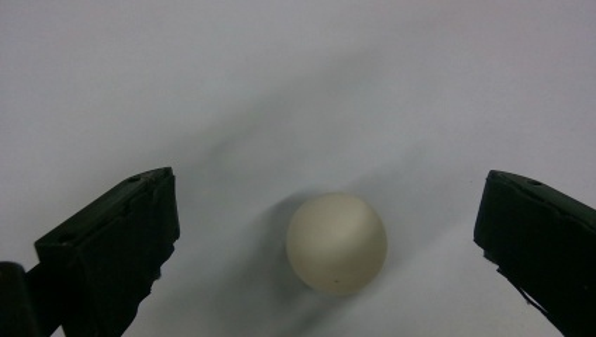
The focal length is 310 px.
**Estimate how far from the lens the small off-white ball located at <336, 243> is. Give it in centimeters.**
10.6 cm

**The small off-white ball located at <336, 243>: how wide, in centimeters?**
3.7 cm

